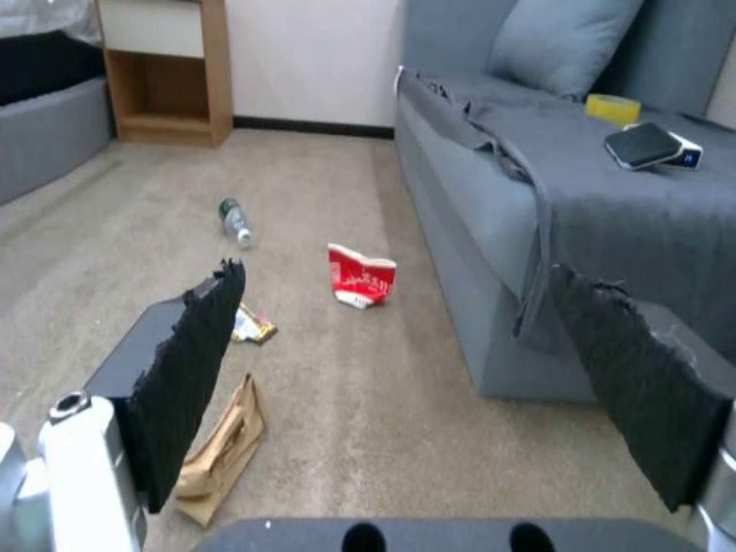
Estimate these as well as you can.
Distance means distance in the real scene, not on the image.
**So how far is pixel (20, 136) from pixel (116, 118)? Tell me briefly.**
About 19.2 inches, straight-line.

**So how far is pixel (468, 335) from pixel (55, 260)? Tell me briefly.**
About 37.2 inches, straight-line.

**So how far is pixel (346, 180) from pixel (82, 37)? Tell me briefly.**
About 42.3 inches, straight-line.

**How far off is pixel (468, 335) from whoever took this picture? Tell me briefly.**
Approximately 27.9 inches.

